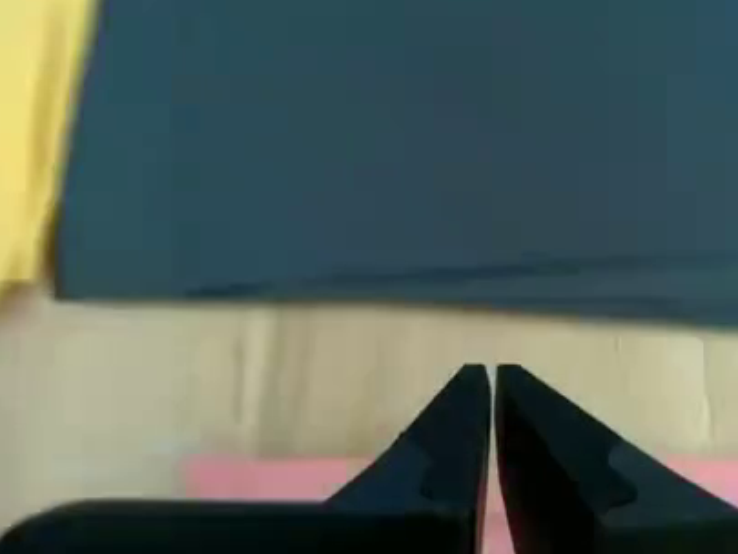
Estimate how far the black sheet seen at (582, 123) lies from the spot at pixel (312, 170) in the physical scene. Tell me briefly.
approx 8.4 centimetres
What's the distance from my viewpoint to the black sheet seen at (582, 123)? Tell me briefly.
17.8 centimetres from the camera.
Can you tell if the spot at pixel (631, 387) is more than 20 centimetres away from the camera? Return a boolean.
false
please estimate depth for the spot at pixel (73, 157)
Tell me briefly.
Depth: 17.0 centimetres.
